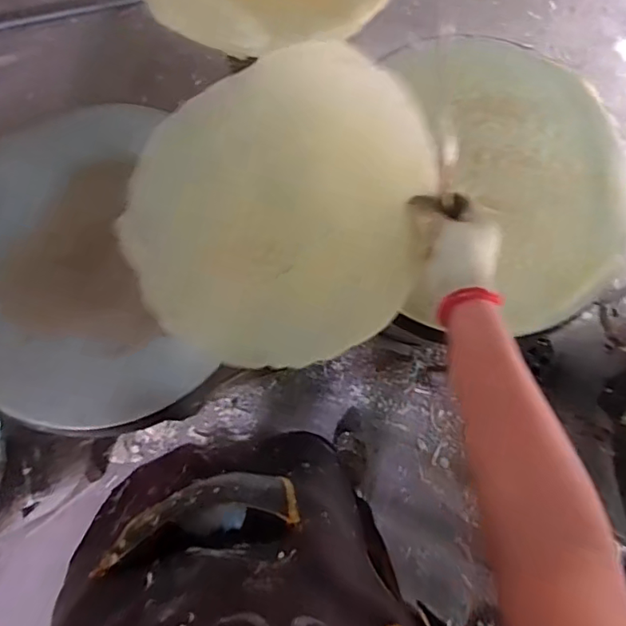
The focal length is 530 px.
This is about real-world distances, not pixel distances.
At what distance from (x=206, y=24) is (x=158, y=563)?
24.22 inches

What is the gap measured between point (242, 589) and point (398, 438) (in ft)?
3.56

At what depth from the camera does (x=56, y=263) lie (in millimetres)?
628

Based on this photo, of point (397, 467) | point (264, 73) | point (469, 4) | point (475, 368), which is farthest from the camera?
point (469, 4)

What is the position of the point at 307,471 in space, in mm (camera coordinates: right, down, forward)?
(-6, 179, 650)

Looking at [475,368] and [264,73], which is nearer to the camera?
[475,368]

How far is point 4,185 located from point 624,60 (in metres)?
1.75

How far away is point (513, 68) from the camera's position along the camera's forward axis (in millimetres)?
646

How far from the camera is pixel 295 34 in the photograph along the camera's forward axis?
2.141 feet

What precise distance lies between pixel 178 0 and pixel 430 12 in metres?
1.21

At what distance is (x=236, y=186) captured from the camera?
0.63m

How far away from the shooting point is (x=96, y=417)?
24.53 inches

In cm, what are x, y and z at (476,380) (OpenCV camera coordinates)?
(13.7, 5.3, 45.3)

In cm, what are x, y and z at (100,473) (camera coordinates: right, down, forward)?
(-54.0, 39.4, 142.5)

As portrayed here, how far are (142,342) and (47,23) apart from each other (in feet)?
5.15

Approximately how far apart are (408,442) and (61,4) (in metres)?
1.76

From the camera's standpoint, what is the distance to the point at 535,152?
636 mm

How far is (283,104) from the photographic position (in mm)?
608

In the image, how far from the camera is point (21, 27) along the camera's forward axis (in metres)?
1.66

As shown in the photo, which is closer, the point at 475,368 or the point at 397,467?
the point at 475,368

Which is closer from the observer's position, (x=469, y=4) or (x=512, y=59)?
(x=512, y=59)

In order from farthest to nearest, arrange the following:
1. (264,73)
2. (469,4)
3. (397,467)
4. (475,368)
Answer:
(469,4) > (397,467) > (264,73) > (475,368)

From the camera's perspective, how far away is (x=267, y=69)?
61.4cm
